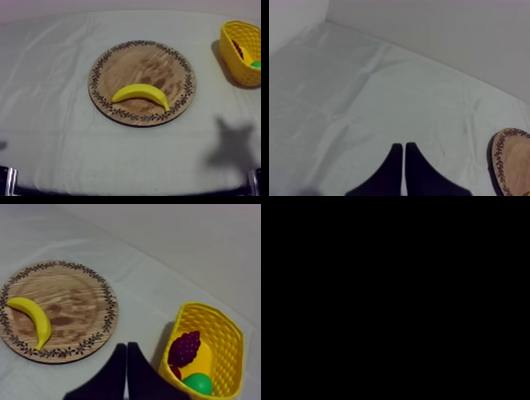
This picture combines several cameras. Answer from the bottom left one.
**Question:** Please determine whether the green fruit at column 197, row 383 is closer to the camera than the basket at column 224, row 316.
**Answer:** yes

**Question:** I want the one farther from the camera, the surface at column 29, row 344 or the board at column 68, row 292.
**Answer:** the board at column 68, row 292

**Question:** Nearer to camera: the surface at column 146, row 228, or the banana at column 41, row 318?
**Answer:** the banana at column 41, row 318

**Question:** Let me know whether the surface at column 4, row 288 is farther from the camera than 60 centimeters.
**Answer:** no

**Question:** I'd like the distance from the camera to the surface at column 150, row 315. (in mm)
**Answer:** approx. 513 millimeters

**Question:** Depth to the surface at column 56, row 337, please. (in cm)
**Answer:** approx. 40.5 centimeters

